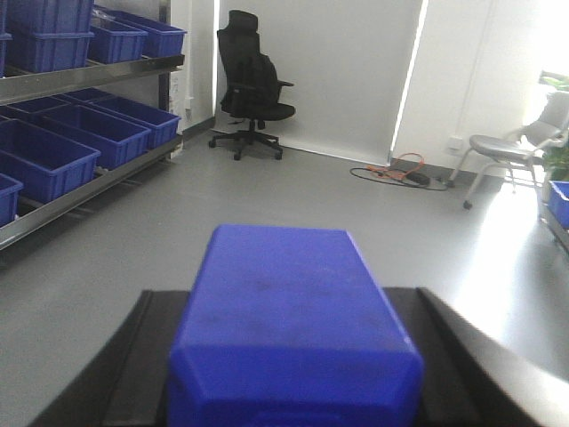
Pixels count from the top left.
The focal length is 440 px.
Is it the case that point [441, 23] is closer to the camera than point [547, 268]? Yes or no? No.
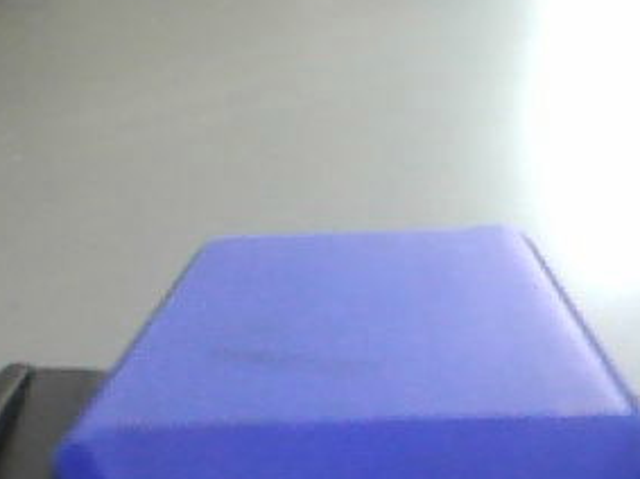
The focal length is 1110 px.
Is it the case that point [26, 355] is closer to the camera than point [534, 44]? Yes or no? Yes.
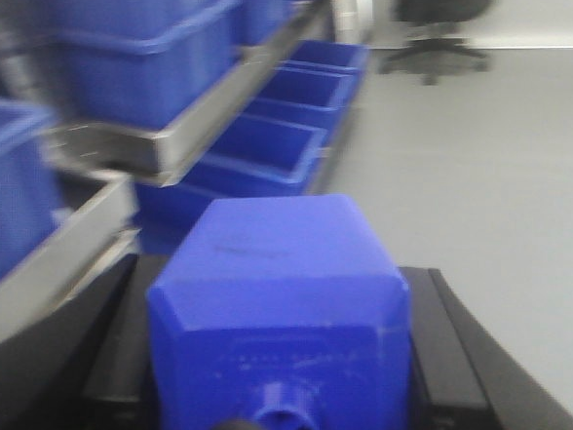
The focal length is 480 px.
Is it the case that point [295, 358] is closer to the camera than point [61, 28]? Yes or no? Yes.
